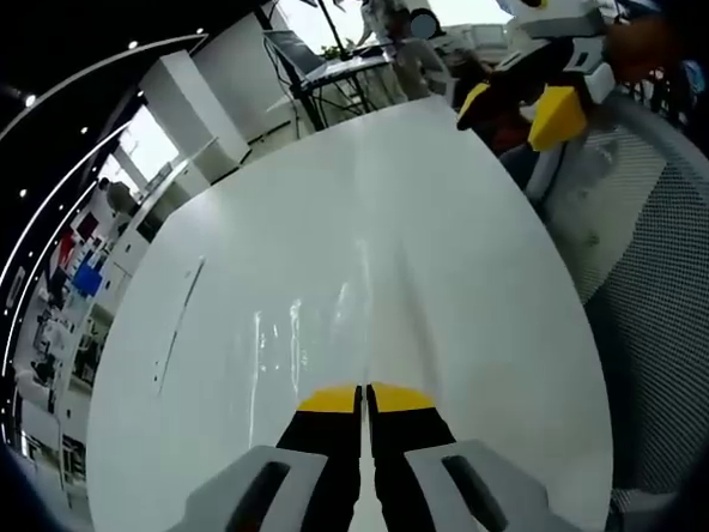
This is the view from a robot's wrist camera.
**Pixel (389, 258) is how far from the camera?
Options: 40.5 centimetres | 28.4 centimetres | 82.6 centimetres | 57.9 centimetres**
28.4 centimetres

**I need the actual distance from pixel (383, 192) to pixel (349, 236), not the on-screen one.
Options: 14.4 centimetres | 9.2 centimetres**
9.2 centimetres

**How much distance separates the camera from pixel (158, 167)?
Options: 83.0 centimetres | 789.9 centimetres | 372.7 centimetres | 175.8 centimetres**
372.7 centimetres

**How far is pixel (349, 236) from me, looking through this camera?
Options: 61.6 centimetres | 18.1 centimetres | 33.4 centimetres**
33.4 centimetres

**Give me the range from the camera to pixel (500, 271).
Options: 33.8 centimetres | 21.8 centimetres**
21.8 centimetres

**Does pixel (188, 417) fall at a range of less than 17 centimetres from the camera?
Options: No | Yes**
No

